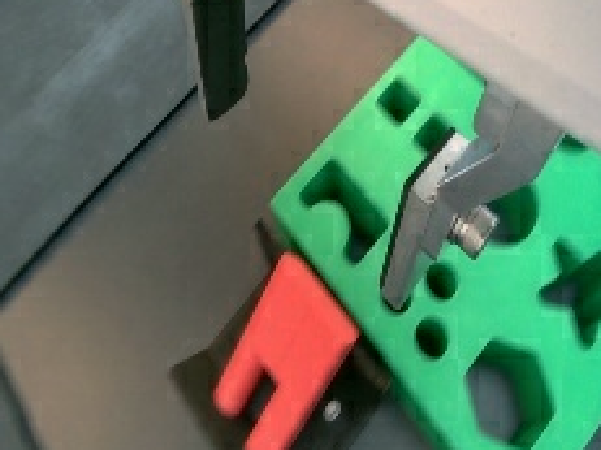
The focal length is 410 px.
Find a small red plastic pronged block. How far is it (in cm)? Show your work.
Position in the image: (297, 334)
Edges: (239, 341), (321, 391)
Size in pixels = sqrt((321 - 239)^2 + (391 - 341)^2) = 96 px
Physical size ≈ 6.5 cm
Distance from the camera = focal length * physical size / size in pixels = 410 * 6.5 / 96 = 27.8 cm
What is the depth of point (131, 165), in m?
0.401
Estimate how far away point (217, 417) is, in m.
0.293
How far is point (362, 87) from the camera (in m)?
0.391
